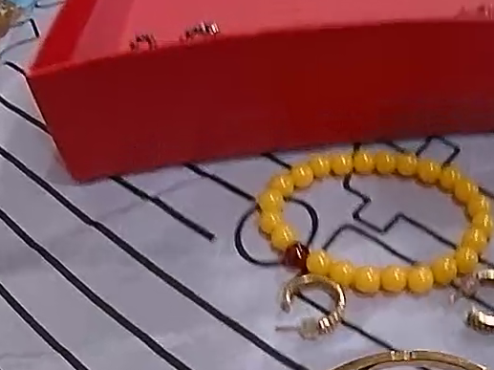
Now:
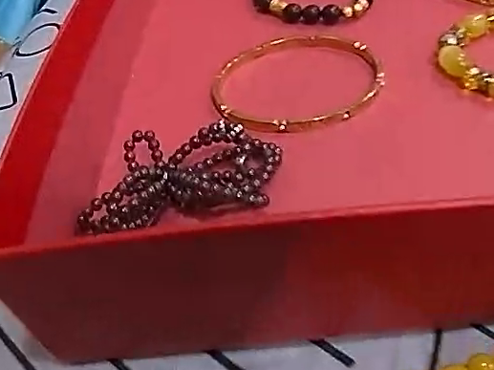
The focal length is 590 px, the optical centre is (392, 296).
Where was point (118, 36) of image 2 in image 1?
out of view
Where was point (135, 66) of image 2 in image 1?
[134, 7]
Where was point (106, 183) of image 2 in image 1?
hidden
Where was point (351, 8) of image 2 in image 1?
out of view
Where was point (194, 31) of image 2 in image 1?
out of view
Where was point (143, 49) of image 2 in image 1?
out of view
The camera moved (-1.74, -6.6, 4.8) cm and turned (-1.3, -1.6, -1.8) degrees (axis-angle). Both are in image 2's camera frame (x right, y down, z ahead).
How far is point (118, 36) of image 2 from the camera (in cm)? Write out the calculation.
Same point in image 1: out of view, so can't triangulate
Depth by eye ≈ 19.1 cm
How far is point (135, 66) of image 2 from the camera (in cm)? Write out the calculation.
Same point in image 1: (134, 7)
Lens distortion: too large to triangulate
Depth by eye ≈ 20.8 cm
